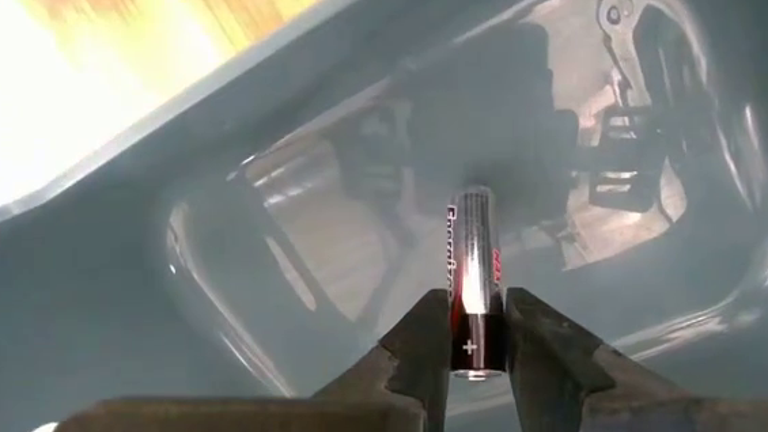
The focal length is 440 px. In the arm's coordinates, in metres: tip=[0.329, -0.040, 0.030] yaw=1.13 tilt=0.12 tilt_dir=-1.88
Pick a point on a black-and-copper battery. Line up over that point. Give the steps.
Black-and-copper battery: at (477, 324)
Spot straight below the gripper: (472, 309)
Offset right in the image ≈ 0.002 m
Offset up in the image ≈ 0.005 m (measured in the arm's xy plane; from this camera angle, the point appears below the landing spot)
Image right, in the arm's axes = (cos(yaw), sin(yaw)) = (cos(1.13), sin(1.13)) = (0.427, 0.904)
Image up, in the arm's axes = (-sin(yaw), cos(yaw)) = (-0.904, 0.427)
Move = offset right · image right + offset up · image up = 0.002 · (0.427, 0.904) + 0.005 · (-0.904, 0.427) = (-0.004, 0.004) m
Target = tip + move = (0.329, -0.040) + (-0.004, 0.004) = (0.325, -0.036) m
Length of the move = √((-0.004)² + 0.004²) = 0.006 m
Lined up already (within 0.02 m)? 0.006 < 0.02, so yes
